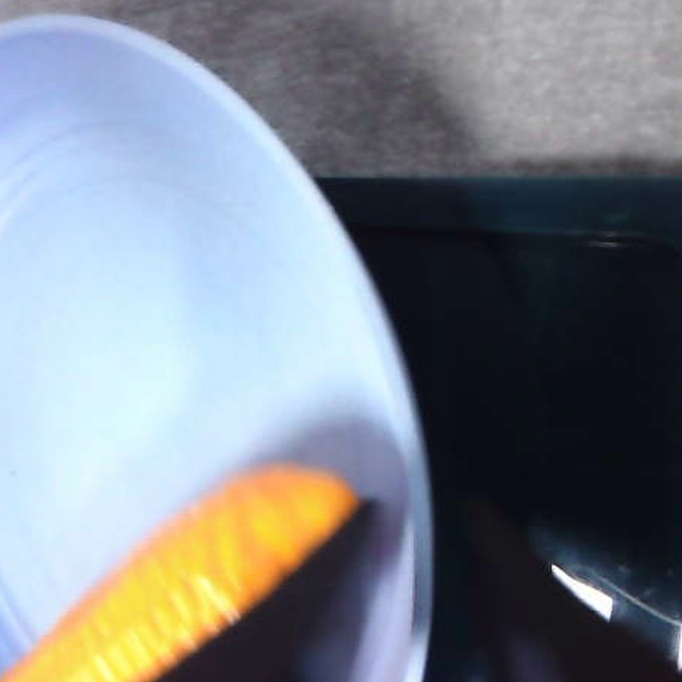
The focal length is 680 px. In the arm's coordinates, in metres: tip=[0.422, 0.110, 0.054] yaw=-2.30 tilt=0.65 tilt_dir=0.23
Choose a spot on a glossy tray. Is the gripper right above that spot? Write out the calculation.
Glossy tray: pixel (605, 419)
Going straight down, the gripper lands at: (425, 518)
Gap right in the picture ≈ 0.028 m
Gap up in the picture ≈ 0.018 m
Picture right, in the arm's axes = (cos(yaw), sin(yaw)) = (cos(-2.30), sin(-2.30)) = (-0.666, -0.746)
Picture up, in the arm's axes = (-sin(yaw), cos(yaw)) = (0.746, -0.666)
Move = gap right × picture right + gap up × picture up = 0.028 × (-0.666, -0.746) + 0.018 × (0.746, -0.666) = (-0.005, -0.033) m
Goal = tip + move = (0.422, 0.110) + (-0.005, -0.033) = (0.417, 0.077) m
Distance to move = √((-0.005)² + (-0.033)²) = 0.033 m
Lined up (within 0.02 m)? 0.033 ≥ 0.02, so no
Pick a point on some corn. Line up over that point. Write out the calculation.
Corn: pixel (182, 585)
Going straight down, the gripper lands at: (425, 518)
Gap right in the picture ≈ -0.029 m
Gap up in the picture ≈ -0.010 m
Picture right, in the arm's axes = (cos(yaw), sin(yaw)) = (cos(-2.30), sin(-2.30)) = (-0.666, -0.746)
Picture up, in the arm's axes = (-sin(yaw), cos(yaw)) = (0.746, -0.666)
Move = gap right × picture right + gap up × picture up = -0.029 × (-0.666, -0.746) + (-0.010) × (0.746, -0.666) = (0.012, 0.028) m
Goal = tip + move = (0.422, 0.110) + (0.012, 0.028) = (0.434, 0.138) m
Distance to move = √(0.012² + 0.028²) = 0.030 m
Lined up already (within 0.02 m)? 0.030 ≥ 0.02, so no
